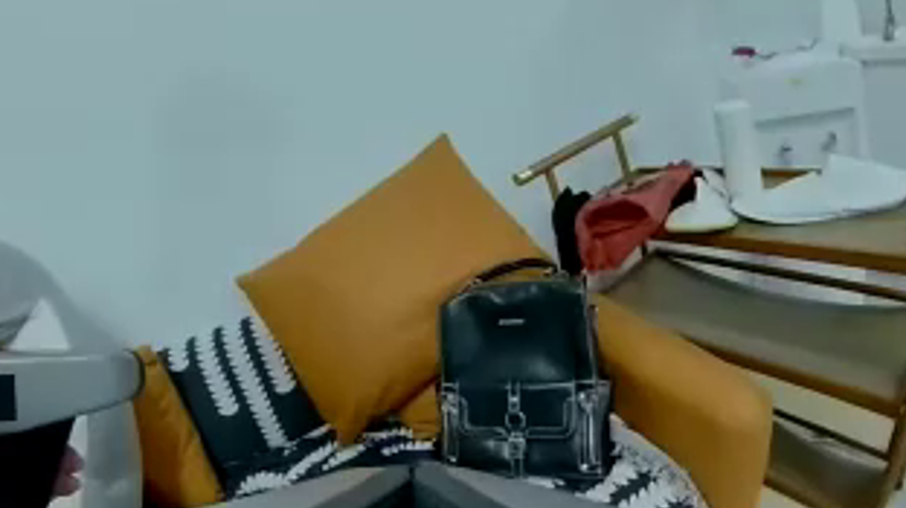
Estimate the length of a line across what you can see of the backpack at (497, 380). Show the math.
Real span: about 25.1 cm
Edges: (439, 380), (605, 380)
Span in pixels = 605 - 439 = 166 px
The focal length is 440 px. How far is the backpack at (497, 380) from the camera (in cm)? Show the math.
Distance from the camera = focal length * real span / span in pixels = 440 * 25.1 / 166 = 66.5 cm
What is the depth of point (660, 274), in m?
0.98
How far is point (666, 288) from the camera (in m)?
0.92
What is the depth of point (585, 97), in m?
0.97
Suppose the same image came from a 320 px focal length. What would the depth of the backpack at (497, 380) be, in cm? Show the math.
Distance from the camera = focal length * real span / span in pixels = 320 * 25.1 / 166 = 48.4 cm
